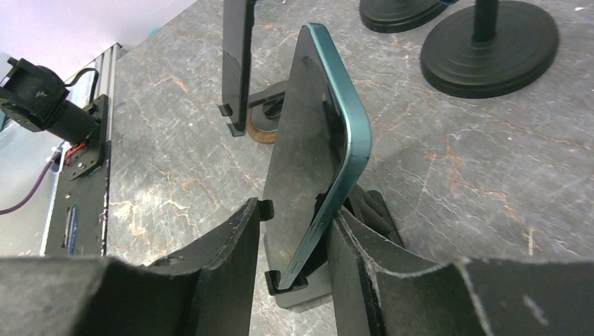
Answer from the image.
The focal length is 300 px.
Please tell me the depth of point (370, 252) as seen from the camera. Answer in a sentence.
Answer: Looking through the camera, point (370, 252) is about 0.081m away.
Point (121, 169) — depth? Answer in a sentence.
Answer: Along the camera's viewing axis, point (121, 169) is 0.469m out.
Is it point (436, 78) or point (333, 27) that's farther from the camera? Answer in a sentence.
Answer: Checking point (436, 78) against point (333, 27), the farther from the camera turns out to be point (333, 27).
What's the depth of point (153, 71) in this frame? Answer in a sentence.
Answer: Seen from the camera, point (153, 71) lies at a depth of 0.586m.
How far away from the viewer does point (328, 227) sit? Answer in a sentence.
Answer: Point (328, 227) has a depth from the camera of 0.123m.
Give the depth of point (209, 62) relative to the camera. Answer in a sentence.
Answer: The camera is separated from point (209, 62) by 0.508m.
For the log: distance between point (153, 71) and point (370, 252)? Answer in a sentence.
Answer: distance from point (153, 71) to point (370, 252) is roughly 0.624m
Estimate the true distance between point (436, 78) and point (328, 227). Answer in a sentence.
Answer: A string stretched from point (436, 78) to point (328, 227) would measure 0.237m.
